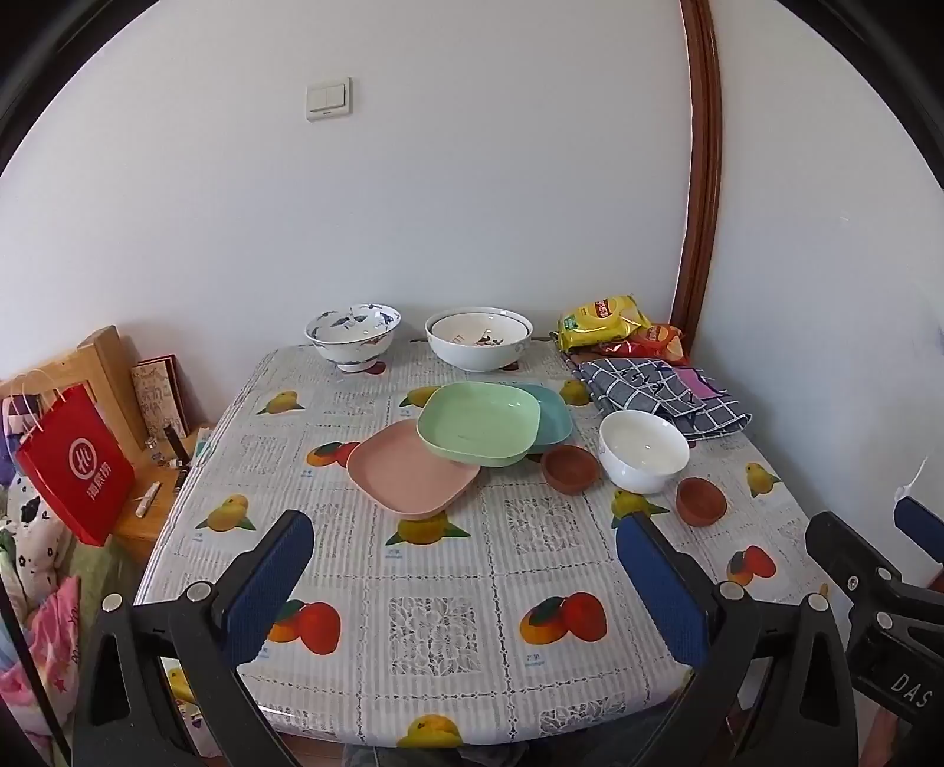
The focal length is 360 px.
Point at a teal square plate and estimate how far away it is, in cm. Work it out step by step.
Pixel: (473, 422)
Endpoints: (422, 413), (537, 433)
Apparent span = √((537 - 422)² + (433 - 413)²) = 117 px
Actual span ≈ 14.5 cm
Distance = focal length × actual span / apparent span = 360 × 14.5 / 117 = 44.6 cm
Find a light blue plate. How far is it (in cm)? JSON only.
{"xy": [555, 427], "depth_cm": 50.4}
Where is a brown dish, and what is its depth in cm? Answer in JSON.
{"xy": [568, 467], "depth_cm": 43.2}
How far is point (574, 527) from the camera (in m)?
0.373
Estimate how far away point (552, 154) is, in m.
0.573
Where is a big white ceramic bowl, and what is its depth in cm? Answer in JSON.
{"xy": [643, 451], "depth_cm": 44.0}
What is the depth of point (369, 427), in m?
0.512
